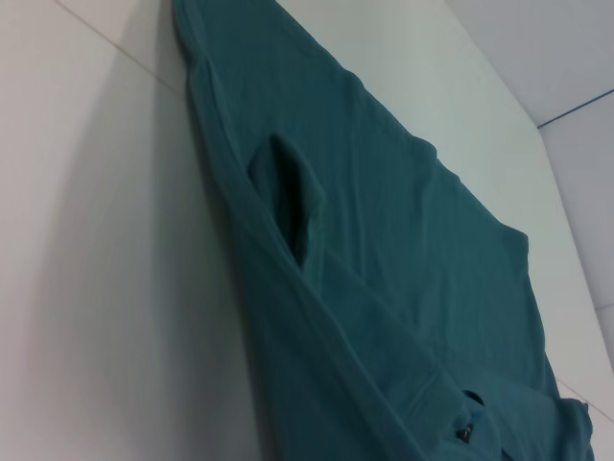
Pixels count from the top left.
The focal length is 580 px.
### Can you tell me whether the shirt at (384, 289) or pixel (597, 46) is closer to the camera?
the shirt at (384, 289)

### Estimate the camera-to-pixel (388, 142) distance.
52 centimeters

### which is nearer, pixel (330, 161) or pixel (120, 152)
pixel (120, 152)

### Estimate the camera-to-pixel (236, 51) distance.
38 centimeters

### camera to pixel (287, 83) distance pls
42 centimeters

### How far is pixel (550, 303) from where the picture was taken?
73 centimeters

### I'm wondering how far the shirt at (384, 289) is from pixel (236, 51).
19 centimeters

